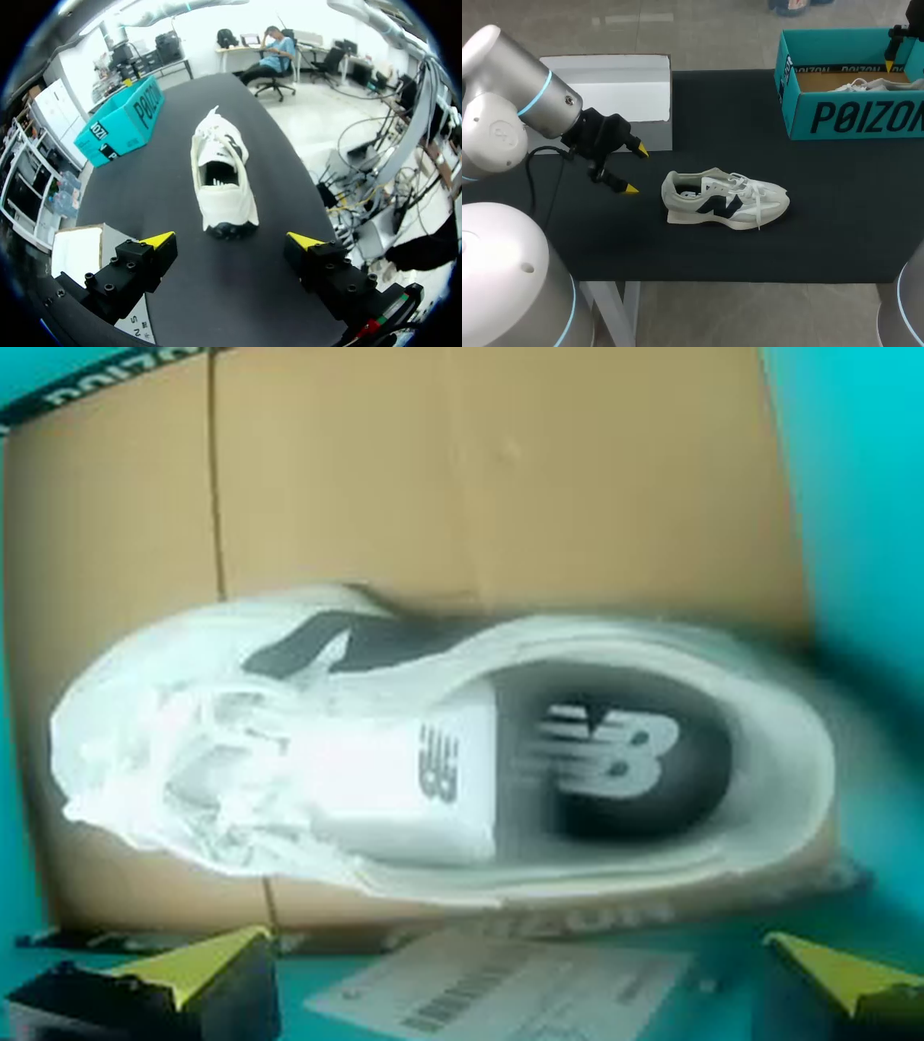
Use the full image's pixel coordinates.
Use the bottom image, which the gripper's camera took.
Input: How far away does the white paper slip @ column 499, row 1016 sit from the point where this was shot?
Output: 18.4 cm
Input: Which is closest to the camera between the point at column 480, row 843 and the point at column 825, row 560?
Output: the point at column 480, row 843
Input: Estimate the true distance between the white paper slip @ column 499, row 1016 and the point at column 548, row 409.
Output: 23.2 cm
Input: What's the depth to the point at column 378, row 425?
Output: 27.5 cm
